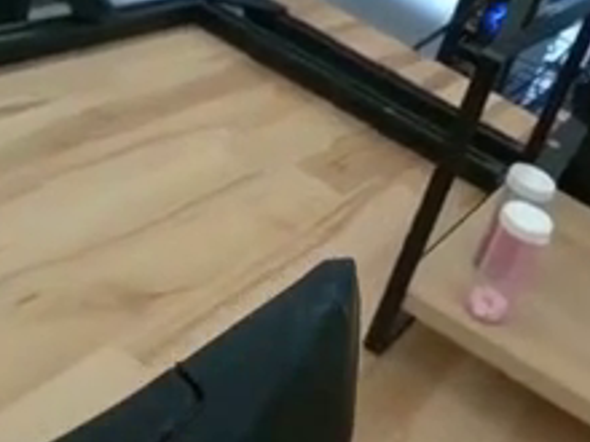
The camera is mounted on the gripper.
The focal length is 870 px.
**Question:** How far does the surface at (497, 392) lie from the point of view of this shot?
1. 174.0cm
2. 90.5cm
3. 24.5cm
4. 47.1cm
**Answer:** 4.

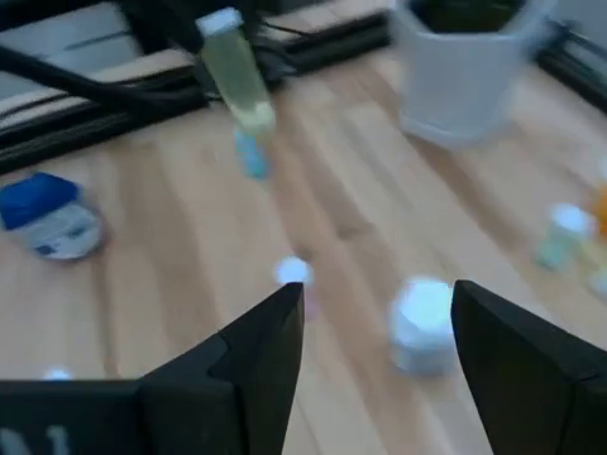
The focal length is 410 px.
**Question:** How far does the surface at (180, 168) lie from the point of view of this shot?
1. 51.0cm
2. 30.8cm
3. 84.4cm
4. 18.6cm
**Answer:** 1.

